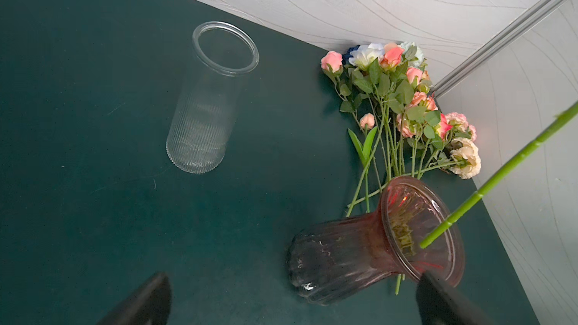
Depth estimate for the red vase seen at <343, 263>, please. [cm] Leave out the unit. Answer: 28.6
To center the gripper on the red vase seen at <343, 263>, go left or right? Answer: right
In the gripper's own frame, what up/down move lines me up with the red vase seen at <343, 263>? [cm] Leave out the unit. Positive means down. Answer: 15.2
